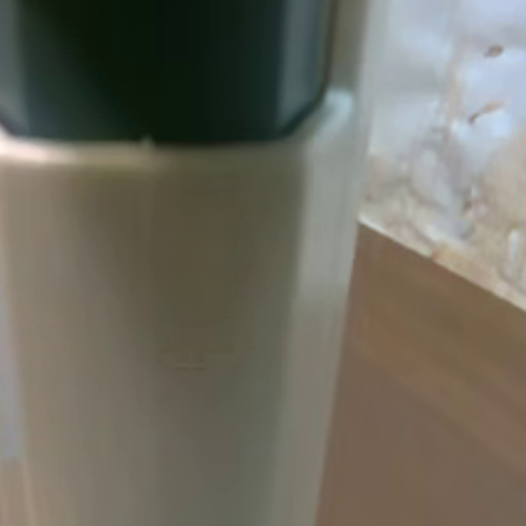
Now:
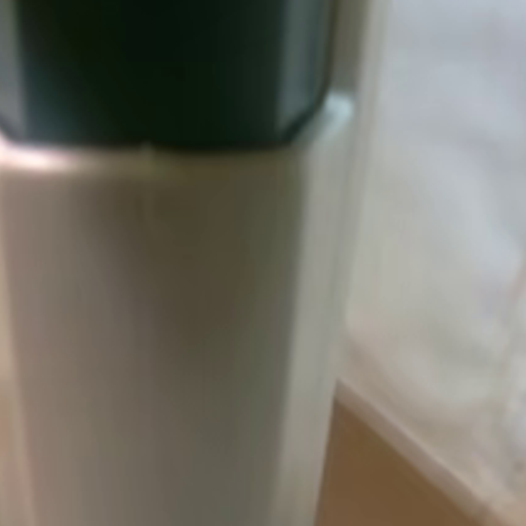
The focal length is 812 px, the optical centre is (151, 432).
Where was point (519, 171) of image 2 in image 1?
out of view
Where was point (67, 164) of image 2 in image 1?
moved
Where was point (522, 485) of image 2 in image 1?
[471, 222]
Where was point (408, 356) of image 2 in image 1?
hidden
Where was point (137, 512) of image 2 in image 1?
moved
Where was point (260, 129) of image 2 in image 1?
on the gripper
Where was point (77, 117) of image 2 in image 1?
on the gripper
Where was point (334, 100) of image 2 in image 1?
on the gripper
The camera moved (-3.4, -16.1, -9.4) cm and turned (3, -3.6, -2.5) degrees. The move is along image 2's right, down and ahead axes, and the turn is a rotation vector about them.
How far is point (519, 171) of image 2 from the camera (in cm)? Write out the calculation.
In image 1: out of view, so can't triangulate
Depth by eye ≈ 65.5 cm
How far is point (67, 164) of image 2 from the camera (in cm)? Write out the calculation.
In image 1: it moved, so can't triangulate
Depth by eye ≈ 4.4 cm
